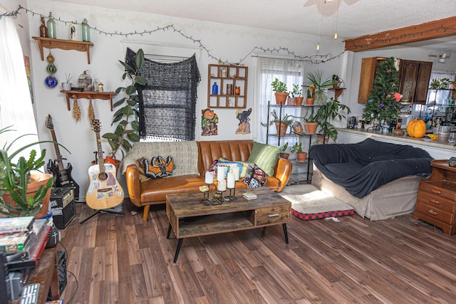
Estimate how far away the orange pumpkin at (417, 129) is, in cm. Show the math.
Endpoints: (406, 128), (426, 128)
Real size ≈ 28.6 cm
Size in pixels = 426 - 406 = 20 px
Focal length ≈ 290 px
Distance = focal length × real size / size in pixels = 290 × 28.6 / 20 = 414.7 cm
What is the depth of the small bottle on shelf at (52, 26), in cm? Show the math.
Endpoints: (50, 12), (52, 38)
Real size ≈ 31.8 cm
Size in pixels = √((52 - 50)² + (38 - 12)²) = 26 px
Distance = focal length × real size / size in pixels = 290 × 31.8 / 26 = 354.7 cm
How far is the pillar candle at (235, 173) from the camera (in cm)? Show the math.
Endpoints: (235, 165), (235, 181)
Real size ≈ 19.0 cm
Size in pixels = 181 - 165 = 16 px
Distance = focal length × real size / size in pixels = 290 × 19.0 / 16 = 344.4 cm
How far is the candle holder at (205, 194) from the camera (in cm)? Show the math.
Endpoints: (204, 184), (205, 205)
Real size ≈ 20.0 cm
Size in pixels = √((205 - 204)² + (205 - 184)²) = 21 px
Distance = focal length × real size / size in pixels = 290 × 20.0 / 21 = 276.2 cm
